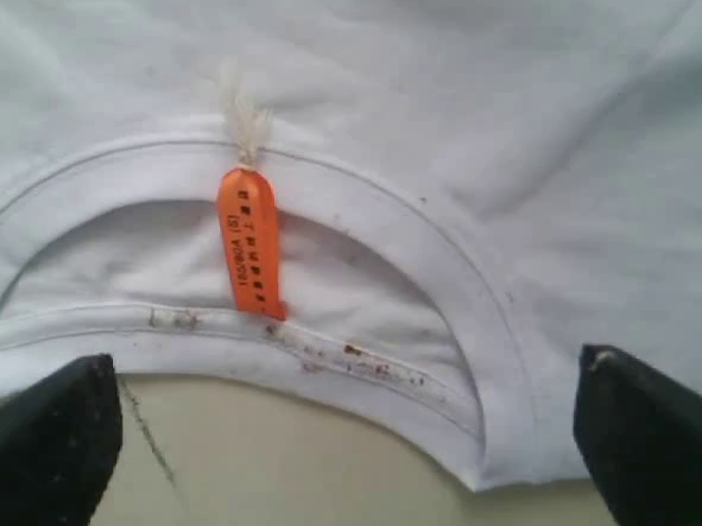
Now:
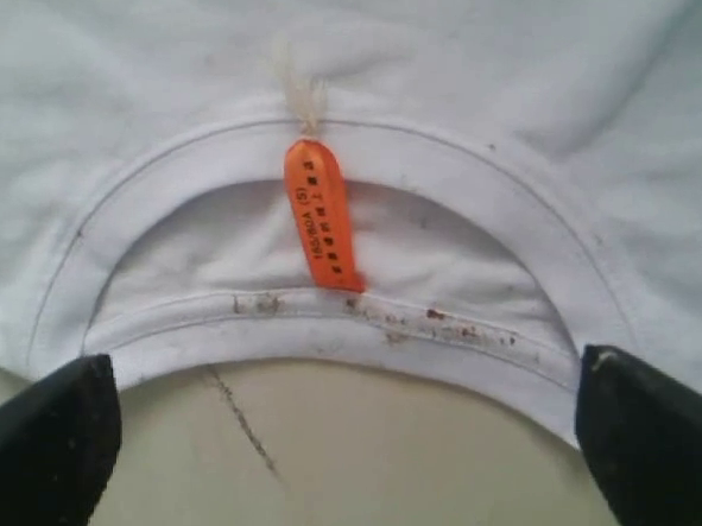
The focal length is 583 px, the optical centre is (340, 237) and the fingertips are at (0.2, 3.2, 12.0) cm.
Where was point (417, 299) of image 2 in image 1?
[337, 334]
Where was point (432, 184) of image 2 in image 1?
[364, 227]
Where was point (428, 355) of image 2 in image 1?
[341, 387]
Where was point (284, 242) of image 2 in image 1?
[209, 263]
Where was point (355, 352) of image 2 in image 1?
[270, 376]
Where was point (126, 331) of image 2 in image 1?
[31, 332]
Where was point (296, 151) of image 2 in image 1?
[232, 178]
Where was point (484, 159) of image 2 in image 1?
[414, 210]
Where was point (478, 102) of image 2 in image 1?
[414, 155]
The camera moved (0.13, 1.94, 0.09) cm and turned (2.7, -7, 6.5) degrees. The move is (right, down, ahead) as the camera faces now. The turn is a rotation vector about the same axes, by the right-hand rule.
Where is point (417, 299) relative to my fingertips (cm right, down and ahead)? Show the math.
Same point in image 1: (337, 334)
Lens distortion: small
With the camera's turn undone = (337, 334) rotated by (-2.7, 7, -6.5) degrees = (422, 359)
Shift in y = 359 - 299 = 60 px
Pixels from centre = 359 - 237 = 122 px
Depth = (focal length · move down - pixels from centre · move ahead) / shift = (583 · 1.94 - 122 · 0.09) / 60 = (1131.02 - 10.98) / 60 = 1120.04 / 60 = 18.7 cm
Right of the camera = (x - centre x) · depth / focal length = (417 - 340) · 18.7 / 583 = 2.5 cm
Down from the camera = (y - centre y) · depth / focal length = (299 - 237) · 18.7 / 583 = 2.0 cm
From the fingertips = (right, down, depth) - fingertips = (2.5, 2.0, 18.7) - (0.2, 3.2, 12.0) = (2.3, -1.2, 6.7) cm
Between the fingers? no
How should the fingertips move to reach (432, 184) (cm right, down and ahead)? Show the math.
Same point in image 1: (364, 227)
Lens distortion: small
With the camera's turn undone = (364, 227) rotated by (-2.7, 7, -6.5) degrees = (436, 248)
Shift in y = 248 - 184 = 64 px
Pixels from centre = 248 - 237 = 11 px
Depth = (focal length · move down - pixels from centre · move ahead) / shift = (583 · 1.94 - 11 · 0.09) / 64 = (1131.02 - 0.99) / 64 = 1130.03 / 64 = 17.7 cm
Right of the camera = (x - centre x) · depth / focal length = (432 - 340) · 17.7 / 583 = 2.8 cm
Down from the camera = (y - centre y) · depth / focal length = (184 - 237) · 17.7 / 583 = -1.6 cm
From the fingertips = (right, down, depth) - fingertips = (2.8, -1.6, 17.7) - (0.2, 3.2, 12.0) = (2.6, -4.8, 5.7) cm
Between the fingers? no
